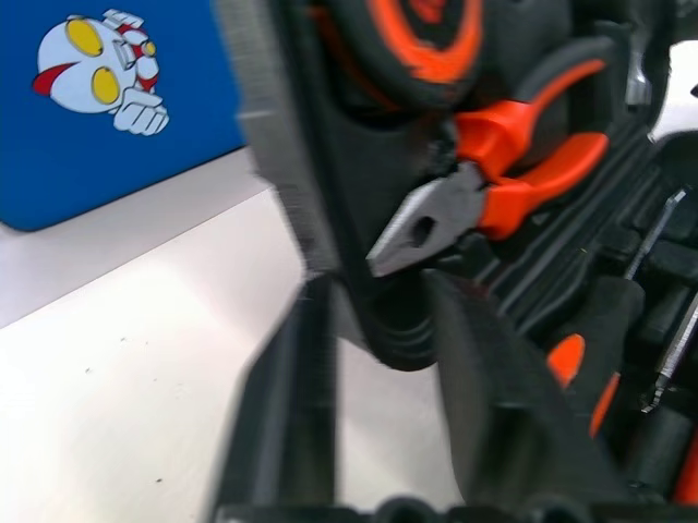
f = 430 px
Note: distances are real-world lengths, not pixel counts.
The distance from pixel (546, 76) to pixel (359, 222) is 7 cm.
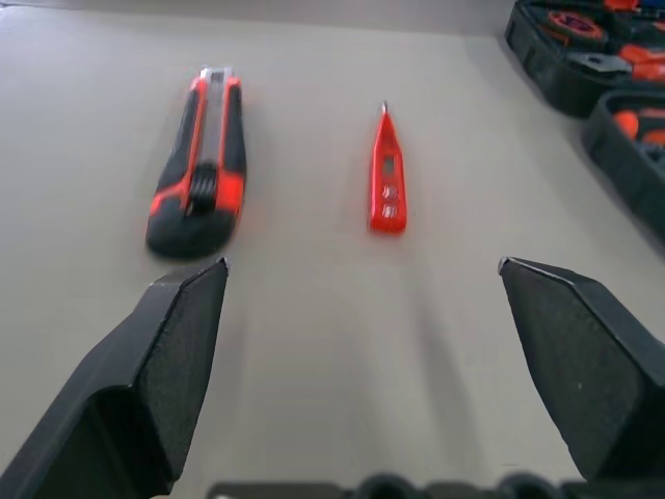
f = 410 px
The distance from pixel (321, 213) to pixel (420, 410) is 9 cm.
